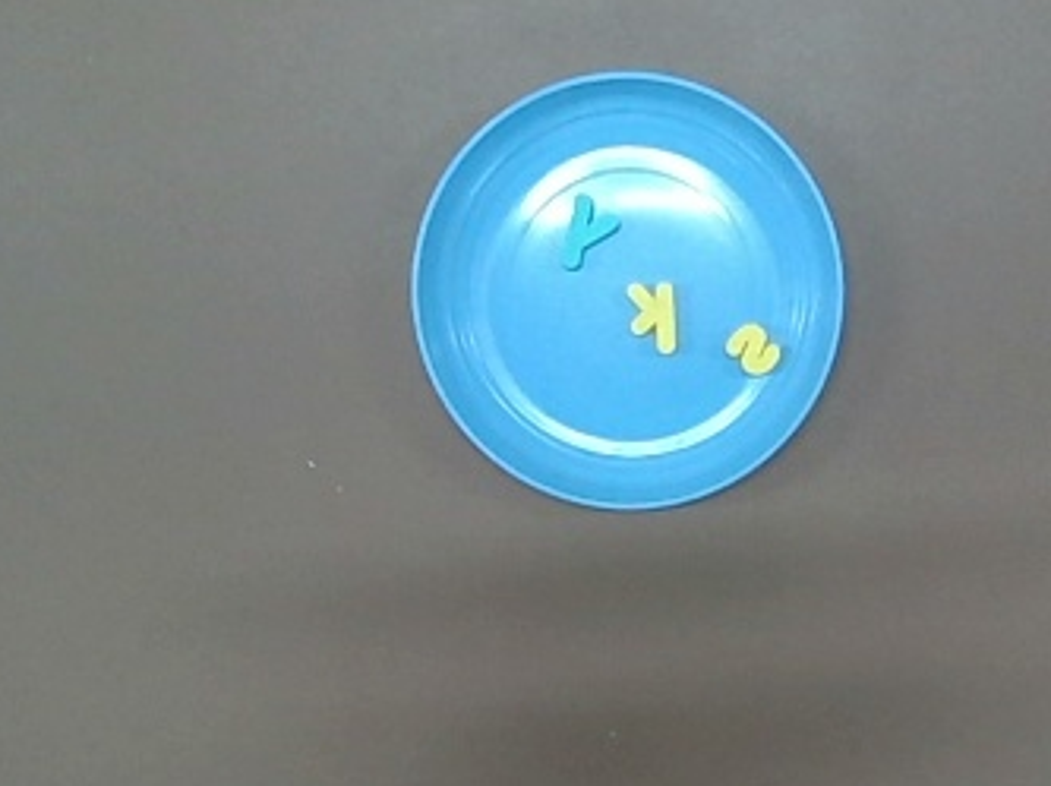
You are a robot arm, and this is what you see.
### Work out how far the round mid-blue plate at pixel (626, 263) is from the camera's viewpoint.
22.6 inches

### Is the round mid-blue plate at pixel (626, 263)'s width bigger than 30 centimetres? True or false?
False

